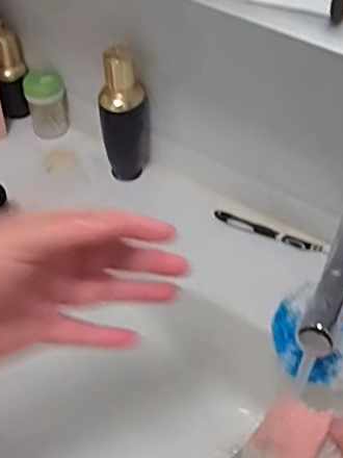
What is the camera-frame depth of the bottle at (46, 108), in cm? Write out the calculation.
Opposite edges: (40, 68), (53, 139)
Physical span parallel to the image plane ≈ 9.2 cm
Span in the image = sqrt((53 - 40)^2 + (139 - 68)^2) = 72 px
Focal length ≈ 590 px
Distance from the camera = focal length * physical span / span in the image = 590 * 9.2 / 72 = 75.4 cm
